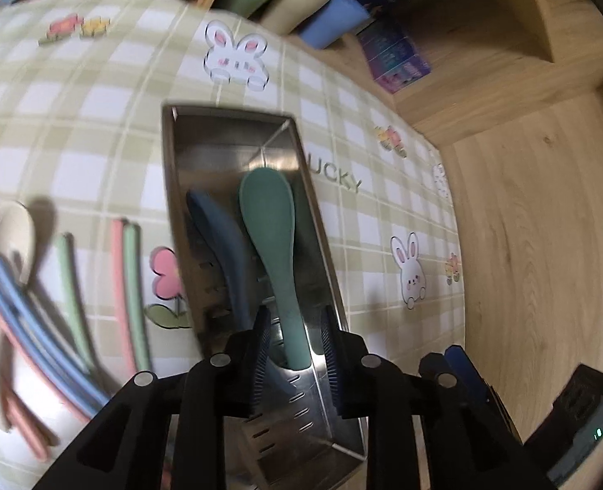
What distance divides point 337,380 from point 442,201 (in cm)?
46.5

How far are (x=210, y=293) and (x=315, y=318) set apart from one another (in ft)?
0.24

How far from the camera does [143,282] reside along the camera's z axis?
13.0cm

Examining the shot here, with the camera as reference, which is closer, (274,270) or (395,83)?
(274,270)

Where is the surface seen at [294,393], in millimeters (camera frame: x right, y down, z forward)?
(-5, 114, 173)

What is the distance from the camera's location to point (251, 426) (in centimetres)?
14.6

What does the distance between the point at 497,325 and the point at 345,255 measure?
40.1cm

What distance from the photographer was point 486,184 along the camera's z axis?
416mm

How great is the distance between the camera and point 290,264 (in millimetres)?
171

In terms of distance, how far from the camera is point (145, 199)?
13.9cm

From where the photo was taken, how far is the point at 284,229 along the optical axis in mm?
173

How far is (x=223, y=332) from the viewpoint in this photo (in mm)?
154

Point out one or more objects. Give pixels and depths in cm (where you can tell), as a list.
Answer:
- cream spoon (13, 237)
- dark blue spoon (221, 240): 15.7 cm
- steel utensil tray (179, 187)
- green spoon (270, 227): 17.2 cm

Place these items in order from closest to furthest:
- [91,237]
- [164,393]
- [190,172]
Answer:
[164,393]
[91,237]
[190,172]

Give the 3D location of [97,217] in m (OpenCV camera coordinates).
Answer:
(-0.122, -0.017, 0.118)

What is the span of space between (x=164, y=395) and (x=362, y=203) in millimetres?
251

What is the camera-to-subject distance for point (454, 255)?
0.43 meters

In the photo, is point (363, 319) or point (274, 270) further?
point (363, 319)
